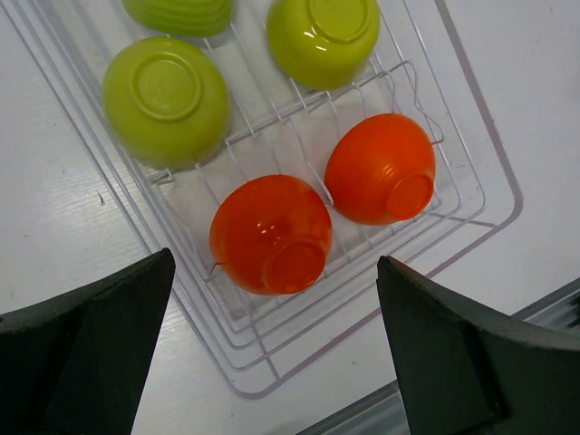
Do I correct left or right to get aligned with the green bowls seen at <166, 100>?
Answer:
left
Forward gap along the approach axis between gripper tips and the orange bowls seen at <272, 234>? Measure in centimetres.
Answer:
8.3 centimetres
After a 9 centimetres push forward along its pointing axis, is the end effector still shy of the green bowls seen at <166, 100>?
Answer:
yes
